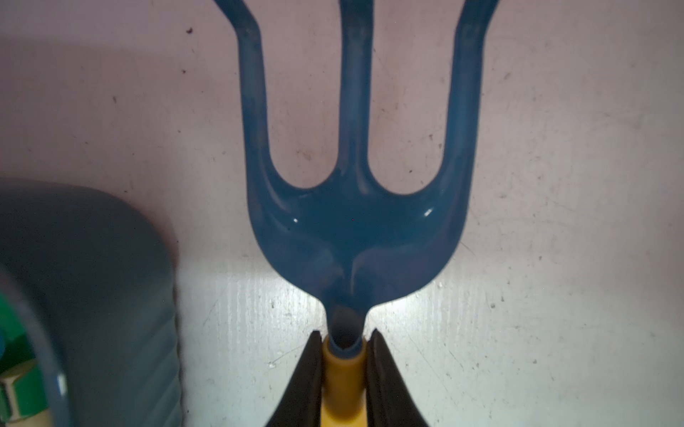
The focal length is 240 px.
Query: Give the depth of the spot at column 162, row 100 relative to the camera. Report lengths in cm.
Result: 11.2 cm
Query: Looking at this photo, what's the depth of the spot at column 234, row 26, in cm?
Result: 10.7 cm
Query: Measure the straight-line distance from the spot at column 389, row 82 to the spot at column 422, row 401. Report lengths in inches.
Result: 6.8 in
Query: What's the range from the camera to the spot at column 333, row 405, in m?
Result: 0.084 m
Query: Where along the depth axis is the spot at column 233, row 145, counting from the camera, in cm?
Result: 11.6 cm
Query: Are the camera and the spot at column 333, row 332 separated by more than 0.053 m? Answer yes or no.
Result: yes
